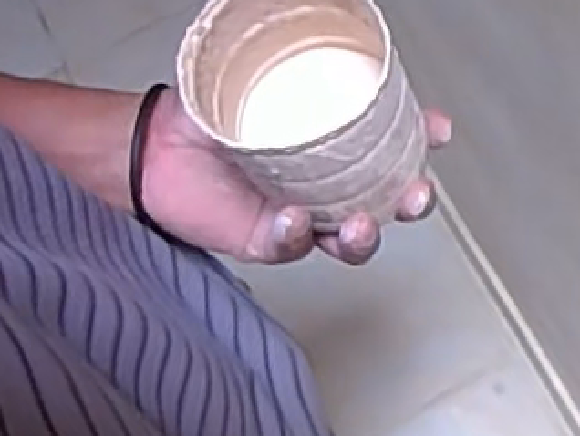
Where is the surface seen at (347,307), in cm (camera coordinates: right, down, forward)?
(8.6, 13.0, 152.2)

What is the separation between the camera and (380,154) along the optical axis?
43.2 cm

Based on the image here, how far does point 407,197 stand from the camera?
47.4cm

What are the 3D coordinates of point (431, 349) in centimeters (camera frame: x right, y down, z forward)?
(20.4, 18.8, 147.8)

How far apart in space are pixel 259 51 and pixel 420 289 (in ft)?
3.499

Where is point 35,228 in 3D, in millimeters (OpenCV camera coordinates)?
(-86, 3, 368)

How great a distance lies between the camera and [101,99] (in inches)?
20.56

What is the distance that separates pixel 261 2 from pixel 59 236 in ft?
0.442

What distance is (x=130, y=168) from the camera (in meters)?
0.507

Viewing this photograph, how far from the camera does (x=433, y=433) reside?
4.722ft

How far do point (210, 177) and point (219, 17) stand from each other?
0.092m

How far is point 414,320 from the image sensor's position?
4.901 ft

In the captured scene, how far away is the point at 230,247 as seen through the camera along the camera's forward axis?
50.3 centimetres

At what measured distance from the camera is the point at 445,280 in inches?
58.67

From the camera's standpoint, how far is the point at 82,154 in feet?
1.672
